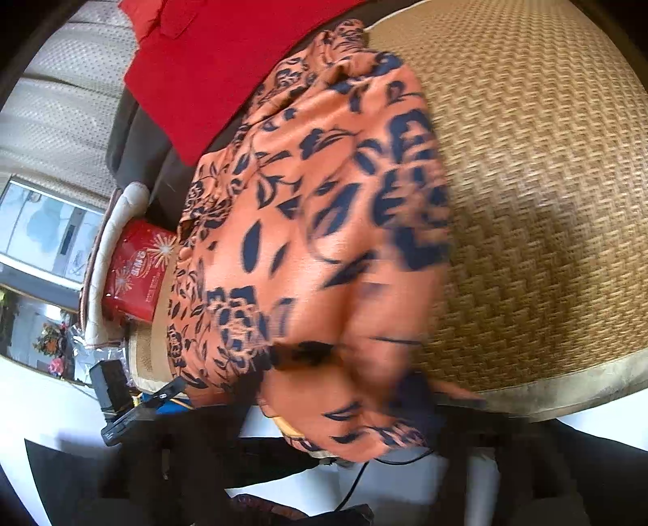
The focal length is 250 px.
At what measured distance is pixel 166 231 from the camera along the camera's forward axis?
713mm

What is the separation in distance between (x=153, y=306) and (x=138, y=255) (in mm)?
171

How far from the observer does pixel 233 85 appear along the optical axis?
371 mm

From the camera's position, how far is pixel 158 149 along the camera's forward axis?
1.860 ft

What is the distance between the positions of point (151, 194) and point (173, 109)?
1.257 feet

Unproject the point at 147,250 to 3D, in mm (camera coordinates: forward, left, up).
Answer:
(646, 577, 103)

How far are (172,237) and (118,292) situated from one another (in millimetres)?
267

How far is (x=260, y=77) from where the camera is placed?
1.174 feet

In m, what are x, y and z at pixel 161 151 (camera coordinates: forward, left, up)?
(0.571, 0.516, 0.412)

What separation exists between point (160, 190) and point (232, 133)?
37.5 cm

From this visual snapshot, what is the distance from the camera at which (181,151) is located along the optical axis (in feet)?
1.69

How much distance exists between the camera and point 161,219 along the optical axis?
754 mm

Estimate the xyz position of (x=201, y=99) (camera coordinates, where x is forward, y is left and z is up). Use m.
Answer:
(0.396, 0.283, 0.414)

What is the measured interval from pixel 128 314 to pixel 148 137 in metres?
0.55

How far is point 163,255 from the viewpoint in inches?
26.88

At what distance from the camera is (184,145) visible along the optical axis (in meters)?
0.50

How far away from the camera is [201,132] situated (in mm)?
463
